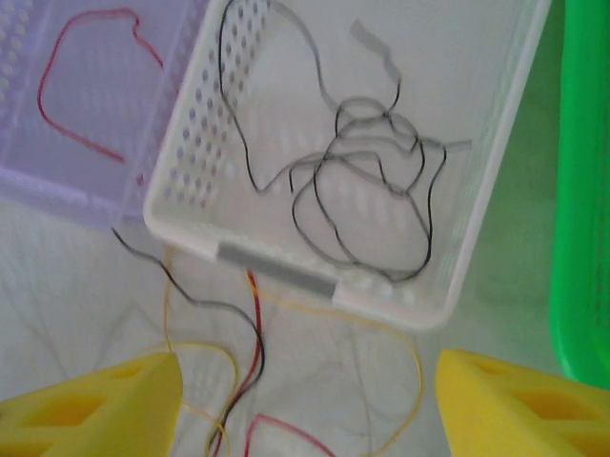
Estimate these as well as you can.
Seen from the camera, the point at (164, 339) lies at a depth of 34cm.
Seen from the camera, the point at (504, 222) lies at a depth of 27cm.
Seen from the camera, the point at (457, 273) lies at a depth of 20cm.
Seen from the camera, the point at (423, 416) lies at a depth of 27cm.
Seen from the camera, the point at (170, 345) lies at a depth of 33cm.
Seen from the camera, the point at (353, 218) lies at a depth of 30cm.
